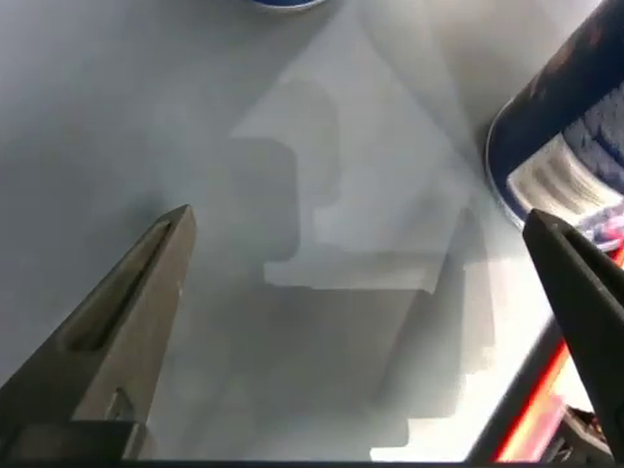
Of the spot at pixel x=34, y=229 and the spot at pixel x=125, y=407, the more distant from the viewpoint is the spot at pixel x=34, y=229.
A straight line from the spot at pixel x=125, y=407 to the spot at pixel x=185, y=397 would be 65 millimetres long.
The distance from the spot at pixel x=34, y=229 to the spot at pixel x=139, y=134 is 52 millimetres.
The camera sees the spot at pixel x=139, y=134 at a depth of 170 millimetres.
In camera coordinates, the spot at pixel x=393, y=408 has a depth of 142 millimetres.
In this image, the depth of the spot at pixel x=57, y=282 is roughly 156 millimetres.
